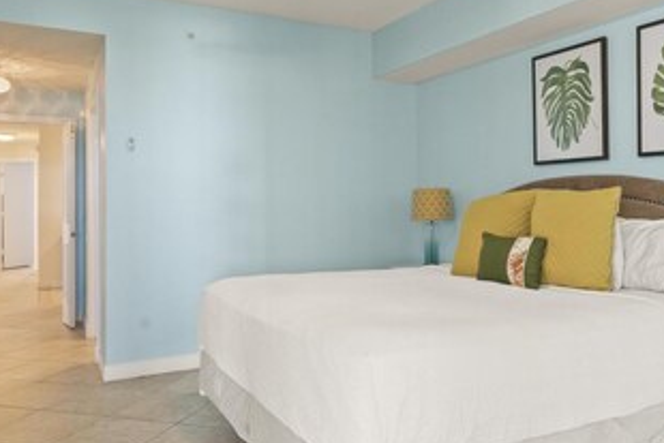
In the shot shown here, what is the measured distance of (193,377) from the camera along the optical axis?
444 centimetres

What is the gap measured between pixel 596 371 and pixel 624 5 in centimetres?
215

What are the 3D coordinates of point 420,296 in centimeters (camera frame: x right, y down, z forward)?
(42, 34, 279)

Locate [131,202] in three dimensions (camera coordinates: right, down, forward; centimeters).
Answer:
(-141, -15, 446)

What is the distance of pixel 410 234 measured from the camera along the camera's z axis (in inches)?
216

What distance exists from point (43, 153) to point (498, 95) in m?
6.98

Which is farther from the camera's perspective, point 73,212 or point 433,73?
point 73,212

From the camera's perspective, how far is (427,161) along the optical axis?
535cm

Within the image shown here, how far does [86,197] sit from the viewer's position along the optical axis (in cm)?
582

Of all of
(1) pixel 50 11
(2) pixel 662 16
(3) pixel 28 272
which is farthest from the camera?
(3) pixel 28 272

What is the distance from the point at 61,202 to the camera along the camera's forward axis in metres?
8.56

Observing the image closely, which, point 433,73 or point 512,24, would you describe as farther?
point 433,73

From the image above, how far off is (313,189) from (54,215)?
5151 millimetres

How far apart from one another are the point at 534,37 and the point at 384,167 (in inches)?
74.3

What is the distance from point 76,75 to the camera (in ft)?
19.1

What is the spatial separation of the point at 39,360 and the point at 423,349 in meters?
4.08

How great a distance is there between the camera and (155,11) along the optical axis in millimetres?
4461

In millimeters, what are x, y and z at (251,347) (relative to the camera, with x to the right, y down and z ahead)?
(-311, 504, 2505)

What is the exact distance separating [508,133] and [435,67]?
0.87 metres

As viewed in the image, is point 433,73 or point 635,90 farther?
point 433,73

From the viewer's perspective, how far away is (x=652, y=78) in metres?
3.21

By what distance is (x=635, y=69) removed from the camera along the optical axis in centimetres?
333

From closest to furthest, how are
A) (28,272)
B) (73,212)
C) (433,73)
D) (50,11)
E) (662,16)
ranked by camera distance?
(662,16)
(50,11)
(433,73)
(73,212)
(28,272)
